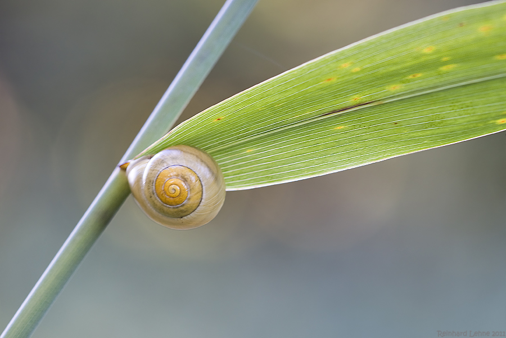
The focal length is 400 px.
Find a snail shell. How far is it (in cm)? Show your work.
Pixel: (178, 187)
Endpoints: (126, 173), (224, 197)
Apparent size = √((224 - 126)² + (197 - 173)²) = 101 px
Actual size ≈ 1.9 cm
Depth = focal length × actual size / apparent size = 400 × 1.9 / 101 = 7.5 cm
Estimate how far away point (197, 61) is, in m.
0.073
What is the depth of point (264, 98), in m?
0.068
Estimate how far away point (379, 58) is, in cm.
5.9
